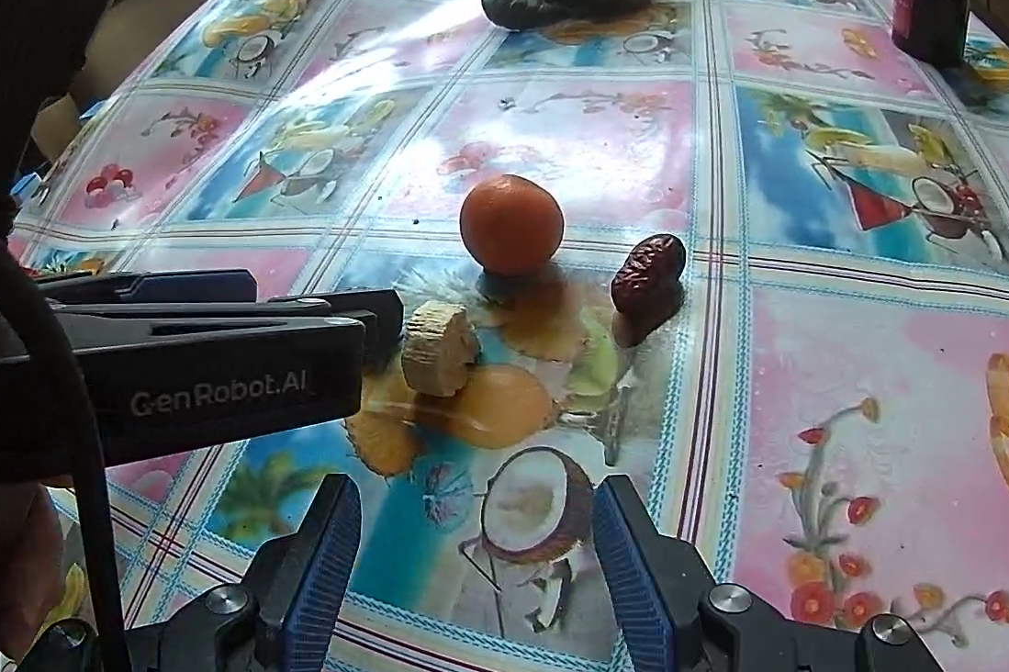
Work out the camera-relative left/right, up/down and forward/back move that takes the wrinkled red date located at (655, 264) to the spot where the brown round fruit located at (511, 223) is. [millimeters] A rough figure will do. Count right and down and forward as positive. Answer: (-44, -14, 10)
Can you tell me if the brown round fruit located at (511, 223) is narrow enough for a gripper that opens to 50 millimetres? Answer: Yes.
